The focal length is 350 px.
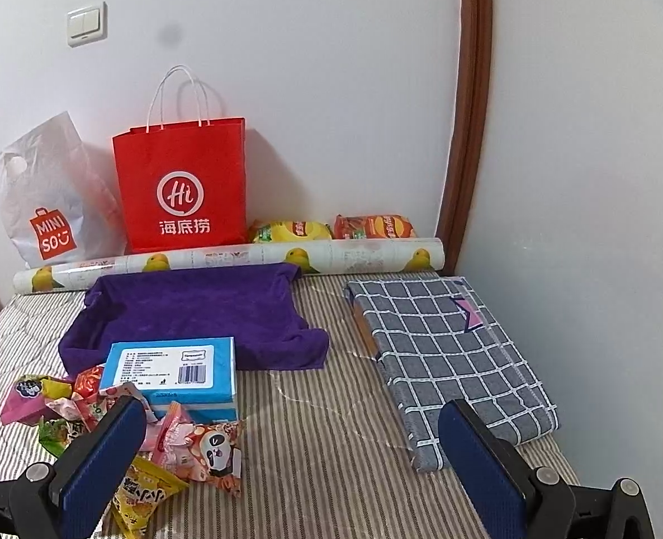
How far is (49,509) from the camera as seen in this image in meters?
0.04

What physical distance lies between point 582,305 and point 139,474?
25.03 inches

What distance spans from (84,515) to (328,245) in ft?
1.92

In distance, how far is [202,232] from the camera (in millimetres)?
594

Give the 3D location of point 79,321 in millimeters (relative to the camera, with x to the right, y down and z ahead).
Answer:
(-369, 69, 402)

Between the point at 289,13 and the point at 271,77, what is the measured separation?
0.14m

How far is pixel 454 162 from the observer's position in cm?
73.8

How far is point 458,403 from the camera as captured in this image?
0.324 ft

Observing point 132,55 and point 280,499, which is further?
point 132,55

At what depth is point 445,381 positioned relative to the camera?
1.330 feet

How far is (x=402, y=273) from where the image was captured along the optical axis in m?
0.67

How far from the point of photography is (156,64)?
1.686 feet

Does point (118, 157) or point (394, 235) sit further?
point (394, 235)

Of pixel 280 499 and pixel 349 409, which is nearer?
pixel 280 499

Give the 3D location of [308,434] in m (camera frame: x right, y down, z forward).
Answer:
(-0.022, 0.181, 0.349)

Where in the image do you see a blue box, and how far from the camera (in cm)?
(174, 370), 33.0 cm

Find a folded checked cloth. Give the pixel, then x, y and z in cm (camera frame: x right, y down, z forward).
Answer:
[447, 362], at (16.0, 12.2, 43.6)

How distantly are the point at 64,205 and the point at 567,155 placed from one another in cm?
86.6

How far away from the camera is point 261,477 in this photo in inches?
11.55

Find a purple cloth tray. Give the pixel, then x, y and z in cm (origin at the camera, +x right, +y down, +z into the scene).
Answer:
[197, 306], at (-21.6, 5.8, 52.3)
